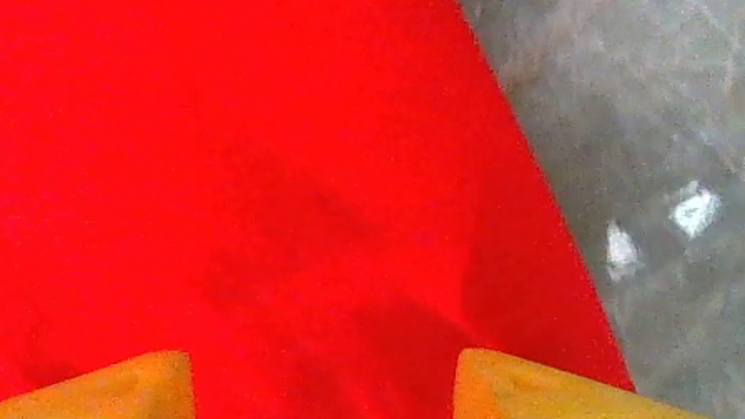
(1) So is the red cloth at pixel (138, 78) left of the fingers, or right of them?
Solution: left
(2) How far does the arm still need to advance before the fingertips are even with the red cloth?
Solution: 2.4 centimetres
(3) Teleop question: on the wrist feed, do I drive up or down to aim at the red cloth?
Solution: up
